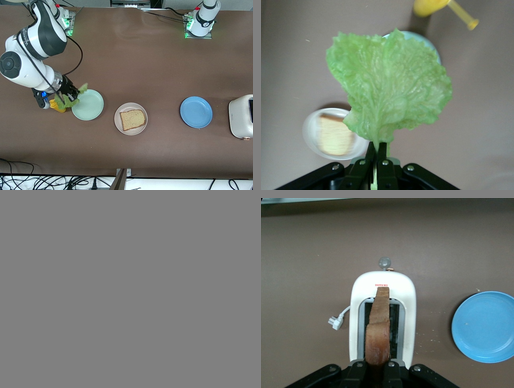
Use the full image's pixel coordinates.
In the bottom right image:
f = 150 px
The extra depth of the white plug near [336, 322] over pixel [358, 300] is 14.7 cm.
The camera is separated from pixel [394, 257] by 44.0 cm.
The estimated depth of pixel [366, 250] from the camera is 44.4 cm.
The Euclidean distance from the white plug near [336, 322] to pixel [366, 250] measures 22.6 cm.
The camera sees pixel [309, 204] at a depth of 44.6 cm.
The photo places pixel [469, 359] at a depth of 44.7 cm.
